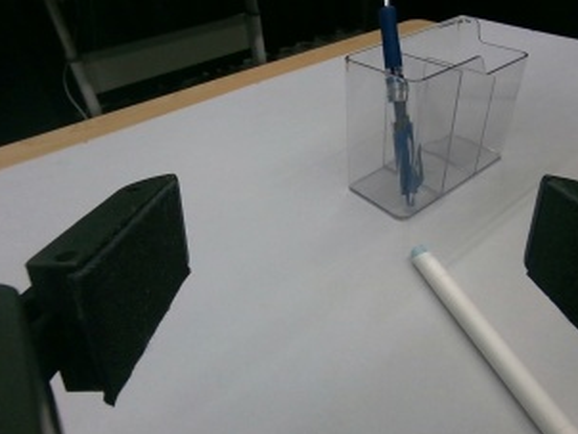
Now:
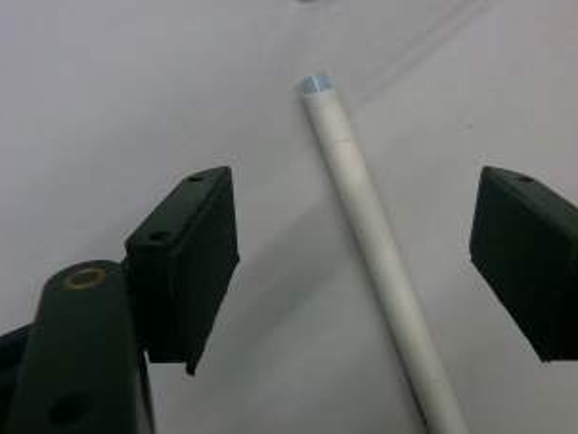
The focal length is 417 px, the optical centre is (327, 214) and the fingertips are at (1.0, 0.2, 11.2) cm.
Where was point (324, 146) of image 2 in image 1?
[431, 283]
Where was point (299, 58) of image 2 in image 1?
[404, 245]
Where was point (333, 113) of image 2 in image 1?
[433, 263]
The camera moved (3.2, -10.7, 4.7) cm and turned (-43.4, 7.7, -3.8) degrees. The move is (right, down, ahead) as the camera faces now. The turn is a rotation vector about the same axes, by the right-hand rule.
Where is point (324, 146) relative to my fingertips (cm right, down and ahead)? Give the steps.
In image 1: (431, 283)
Lens distortion: small
Without the rotation = (431, 283) rotated by (43.4, -7.7, 3.8) degrees = (390, -58)
Shift in y = -58 - 146 = -204 px
Pixels from centre = -58 - 214 = -272 px
Depth = (focal length · move down - pixels from centre · move ahead) / shift = (417 · (-10.7) - (-272) · 4.7) / (-204) = (-4461.9 - (-1278.4)) / (-204) = -3183.5 / (-204) = 15.6 cm
Right of the camera = (x - centre x) · depth / focal length = (324 - 327) · 15.6 / 417 = -0.1 cm
Down from the camera = (y - centre y) · depth / focal length = (146 - 214) · 15.6 / 417 = -2.5 cm
From the fingertips = (right, down, depth) - fingertips = (-0.1, -2.5, 15.6) - (1.0, 0.2, 11.2) = (-1.1, -2.7, 4.4) cm
Between the fingers? no
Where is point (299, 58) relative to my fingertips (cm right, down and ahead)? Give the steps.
In image 1: (404, 245)
Lens distortion: small
Without the rotation = (404, 245) rotated by (43.4, -7.7, 3.8) degrees = (367, -117)
Shift in y = -117 - 58 = -175 px
Pixels from centre = -117 - 214 = -331 px
Depth = (focal length · move down - pixels from centre · move ahead) / shift = (417 · (-10.7) - (-331) · 4.7) / (-175) = (-4461.9 - (-1555.7)) / (-175) = -2906.2 / (-175) = 16.6 cm
Right of the camera = (x - centre x) · depth / focal length = (299 - 327) · 16.6 / 417 = -1.1 cm
Down from the camera = (y - centre y) · depth / focal length = (58 - 214) · 16.6 / 417 = -6.2 cm
From the fingertips = (right, down, depth) - fingertips = (-1.1, -6.2, 16.6) - (1.0, 0.2, 11.2) = (-2.1, -6.4, 5.4) cm
Between the fingers? no
